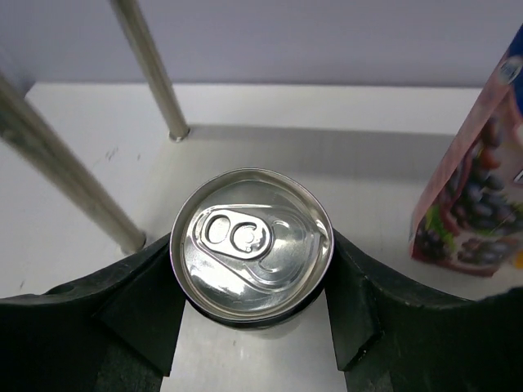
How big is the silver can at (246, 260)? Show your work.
Real size ≈ 5.6 cm
Opposite edges: (226, 325), (274, 172)
Size in the image = sqrt((274 - 226)^2 + (325 - 172)^2) = 160 px
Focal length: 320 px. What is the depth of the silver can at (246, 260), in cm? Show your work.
Depth = focal length * real size / size in the image = 320 * 5.6 / 160 = 11.2 cm
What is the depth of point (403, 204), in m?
0.329
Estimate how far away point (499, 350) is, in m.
0.039
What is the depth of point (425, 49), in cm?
47.0
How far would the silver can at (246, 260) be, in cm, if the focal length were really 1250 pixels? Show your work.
Depth = focal length * real size / size in the image = 1250 * 5.6 / 160 = 43.8 cm
